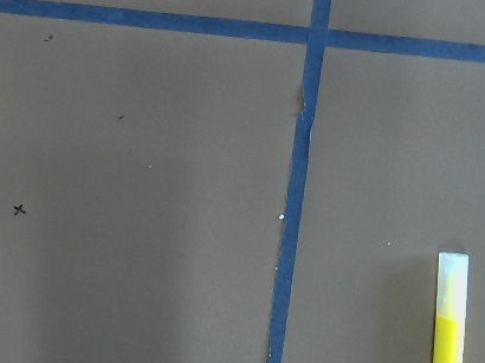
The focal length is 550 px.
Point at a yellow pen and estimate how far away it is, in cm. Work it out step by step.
Pixel: (453, 265)
Opposite edges: (434, 354), (462, 356)
Apparent size = √((462 − 434)² + (356 − 354)²) = 28 px
Real size ≈ 1.6 cm
Distance from the camera = focal length × real size ÷ apparent size = 550 × 1.6 ÷ 28 = 31.4 cm
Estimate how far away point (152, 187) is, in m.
0.331
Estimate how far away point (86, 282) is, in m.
0.336
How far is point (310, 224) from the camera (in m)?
0.324
